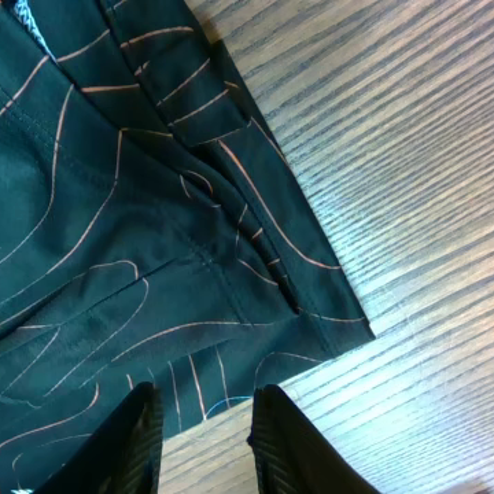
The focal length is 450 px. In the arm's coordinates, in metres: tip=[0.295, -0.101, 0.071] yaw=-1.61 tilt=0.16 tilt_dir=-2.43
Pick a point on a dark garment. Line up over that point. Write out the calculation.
Dark garment: at (50, 244)
Spot straight below the gripper: (185, 241)
Offset right in the image ≈ -0.045 m
Offset up in the image ≈ 0.000 m
Image right, in the arm's axes = (cos(yaw), sin(yaw)) = (cos(-1.61), sin(-1.61)) = (-0.039, -0.999)
Image up, in the arm's axes = (-sin(yaw), cos(yaw)) = (0.999, -0.039)
Move = offset right * image right + offset up * image up = -0.045 * (-0.039, -0.999) + 0.000 * (0.999, -0.039) = (0.002, 0.045) m
New position = tip + move = (0.295, -0.101) + (0.002, 0.045) = (0.297, -0.056) m
Length of the move = sqrt(0.002^2 + 0.045^2) = 0.045 m
Lined up before moving (within 0.02 m)? 0.045 >= 0.02, so no
